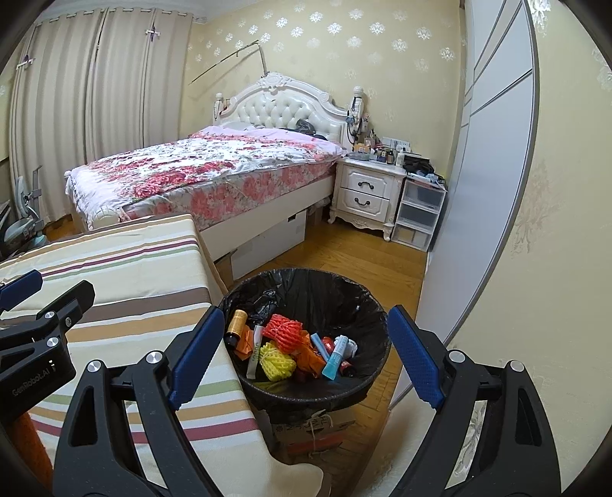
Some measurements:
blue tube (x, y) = <335, 357>
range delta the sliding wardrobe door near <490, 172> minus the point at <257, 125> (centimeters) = -175.8
